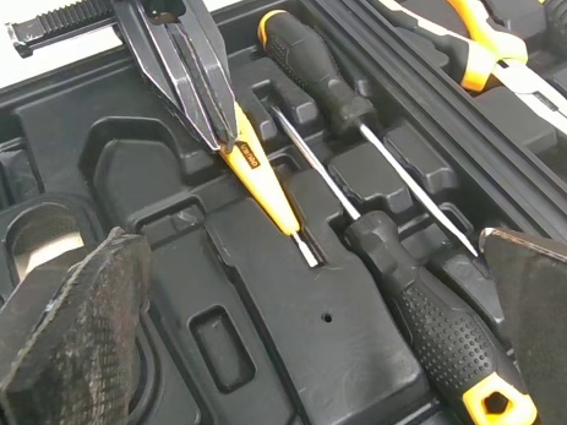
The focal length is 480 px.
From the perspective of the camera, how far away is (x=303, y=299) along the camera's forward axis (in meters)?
0.170

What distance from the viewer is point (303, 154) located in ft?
0.674

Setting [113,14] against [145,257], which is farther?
[113,14]

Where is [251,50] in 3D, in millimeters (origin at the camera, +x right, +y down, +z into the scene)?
(-17, -85, 253)

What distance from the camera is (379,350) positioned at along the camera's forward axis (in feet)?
0.519

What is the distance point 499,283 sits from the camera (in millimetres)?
94

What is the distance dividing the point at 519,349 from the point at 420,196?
0.357ft

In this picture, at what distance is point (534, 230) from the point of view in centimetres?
17.3

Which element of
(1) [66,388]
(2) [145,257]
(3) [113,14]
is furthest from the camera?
(3) [113,14]

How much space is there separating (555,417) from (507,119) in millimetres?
151

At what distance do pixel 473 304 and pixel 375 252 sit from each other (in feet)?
0.123

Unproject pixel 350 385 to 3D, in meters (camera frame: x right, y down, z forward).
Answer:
(0.021, 0.055, 0.153)

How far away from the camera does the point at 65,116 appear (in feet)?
0.707

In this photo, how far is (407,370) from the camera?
0.153 meters

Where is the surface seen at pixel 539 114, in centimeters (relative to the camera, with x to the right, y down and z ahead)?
(10.9, -4.2, 20.3)

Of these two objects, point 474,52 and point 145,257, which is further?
point 474,52

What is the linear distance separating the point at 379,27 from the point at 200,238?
133mm

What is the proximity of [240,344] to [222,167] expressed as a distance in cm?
7.7

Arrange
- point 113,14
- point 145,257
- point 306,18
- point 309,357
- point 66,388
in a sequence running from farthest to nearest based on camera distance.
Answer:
1. point 306,18
2. point 113,14
3. point 309,357
4. point 145,257
5. point 66,388

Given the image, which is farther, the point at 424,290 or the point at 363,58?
the point at 363,58

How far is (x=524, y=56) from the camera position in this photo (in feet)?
0.730

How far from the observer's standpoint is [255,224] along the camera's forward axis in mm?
184

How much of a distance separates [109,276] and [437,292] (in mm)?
119
